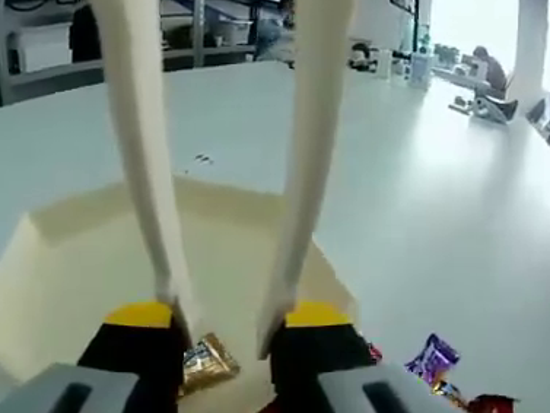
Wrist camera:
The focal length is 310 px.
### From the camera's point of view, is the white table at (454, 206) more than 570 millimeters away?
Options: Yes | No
No

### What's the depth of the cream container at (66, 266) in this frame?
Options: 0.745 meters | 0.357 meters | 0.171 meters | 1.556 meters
0.171 meters

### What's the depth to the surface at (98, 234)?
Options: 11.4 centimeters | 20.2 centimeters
20.2 centimeters

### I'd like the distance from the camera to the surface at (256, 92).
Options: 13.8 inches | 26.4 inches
26.4 inches

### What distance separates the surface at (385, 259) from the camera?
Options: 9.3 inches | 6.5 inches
9.3 inches

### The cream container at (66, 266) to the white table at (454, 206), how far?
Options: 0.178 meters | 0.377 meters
0.377 meters

